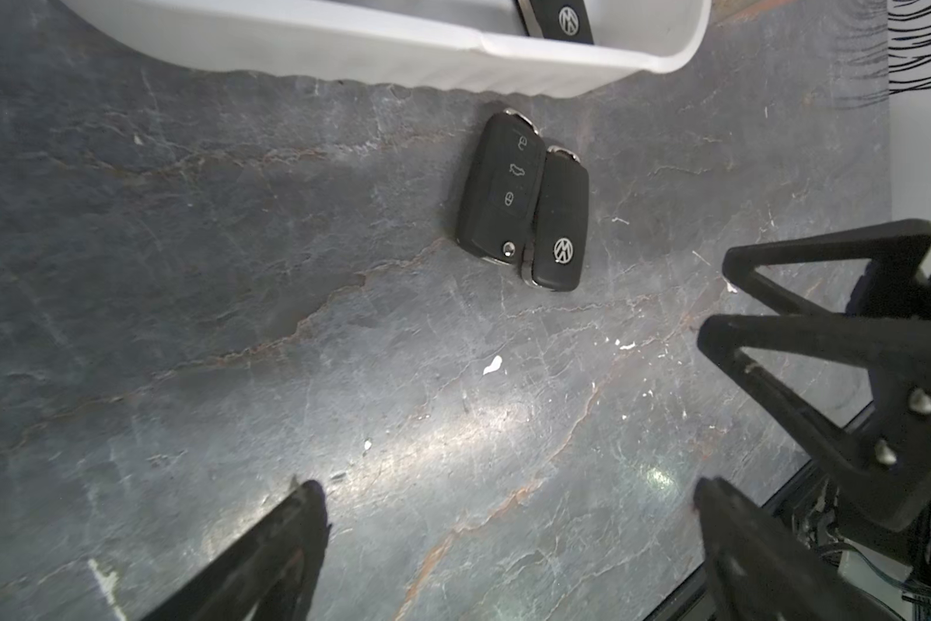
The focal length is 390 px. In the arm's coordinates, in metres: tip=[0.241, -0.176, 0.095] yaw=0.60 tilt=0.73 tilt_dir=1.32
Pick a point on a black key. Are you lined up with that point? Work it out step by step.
Black key: pixel (505, 174)
Going straight down, the gripper lands at: (395, 398)
Gap right in the image ≈ 0.045 m
Gap up in the image ≈ 0.092 m
Image right, in the arm's axes = (cos(yaw), sin(yaw)) = (cos(0.60), sin(0.60)) = (0.825, 0.565)
Image up, in the arm's axes = (-sin(yaw), cos(yaw)) = (-0.565, 0.825)
Move = gap right × image right + gap up × image up = 0.045 × (0.825, 0.565) + 0.092 × (-0.565, 0.825) = (-0.015, 0.101) m
Target = tip + move = (0.241, -0.176) + (-0.015, 0.101) = (0.226, -0.075) m
Distance to move = √((-0.015)² + 0.101²) = 0.102 m
Lined up (within 0.02 m)? 0.102 ≥ 0.02, so no
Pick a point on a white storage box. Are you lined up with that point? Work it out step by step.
White storage box: pixel (202, 11)
Going straight down, the gripper lands at: (395, 398)
Gap right in the image ≈ -0.061 m
Gap up in the image ≈ 0.101 m
Image right, in the arm's axes = (cos(yaw), sin(yaw)) = (cos(0.60), sin(0.60)) = (0.825, 0.565)
Image up, in the arm's axes = (-sin(yaw), cos(yaw)) = (-0.565, 0.825)
Move = gap right × image right + gap up × image up = -0.061 × (0.825, 0.565) + 0.101 × (-0.565, 0.825) = (-0.107, 0.049) m
Target = tip + move = (0.241, -0.176) + (-0.107, 0.049) = (0.134, -0.127) m
Distance to move = √((-0.107)² + 0.049²) = 0.118 m
Lined up (within 0.02 m)? 0.118 ≥ 0.02, so no
